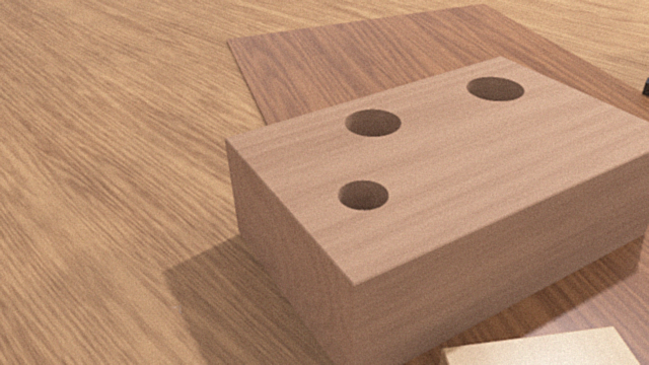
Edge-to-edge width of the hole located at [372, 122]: 2.5 centimeters
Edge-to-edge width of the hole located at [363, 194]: 1.9 centimeters
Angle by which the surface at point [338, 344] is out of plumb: 0°
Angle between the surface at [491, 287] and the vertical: 0°
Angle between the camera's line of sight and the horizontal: 35°
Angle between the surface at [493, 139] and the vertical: 90°
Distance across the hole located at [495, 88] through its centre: 2.7 centimeters
